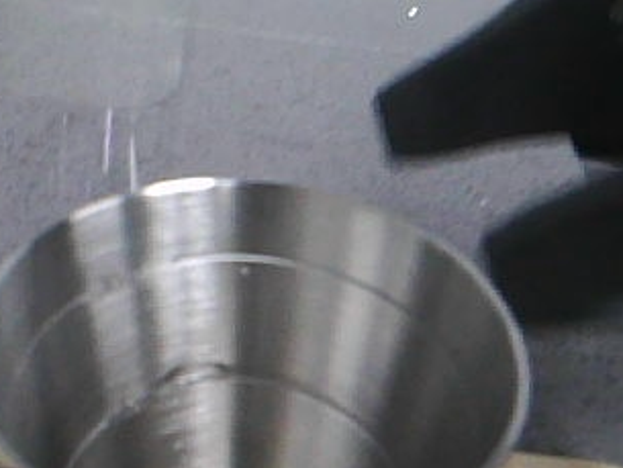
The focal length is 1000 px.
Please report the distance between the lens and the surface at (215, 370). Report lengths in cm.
11.3cm
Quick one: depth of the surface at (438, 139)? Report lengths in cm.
28.3cm
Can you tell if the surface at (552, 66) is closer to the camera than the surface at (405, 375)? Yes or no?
no
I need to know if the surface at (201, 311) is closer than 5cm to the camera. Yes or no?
no
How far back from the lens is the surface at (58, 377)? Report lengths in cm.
10.1cm
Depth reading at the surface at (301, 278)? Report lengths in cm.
11.1cm
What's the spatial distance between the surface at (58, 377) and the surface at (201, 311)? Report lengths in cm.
1.8cm
